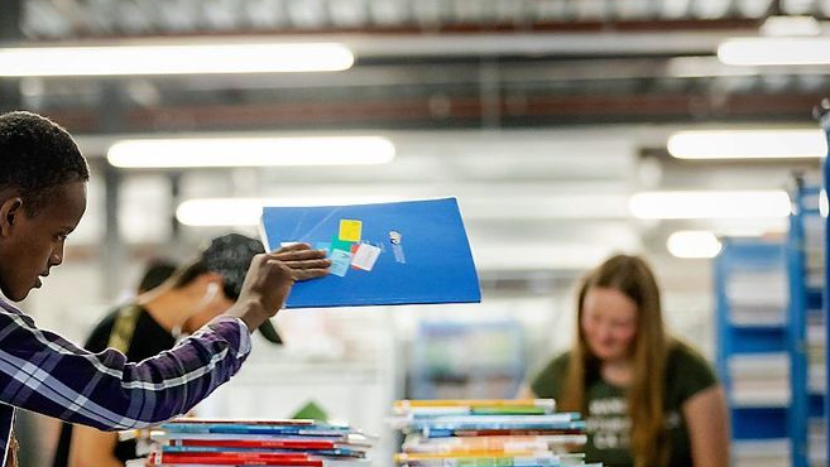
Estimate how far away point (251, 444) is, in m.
3.068
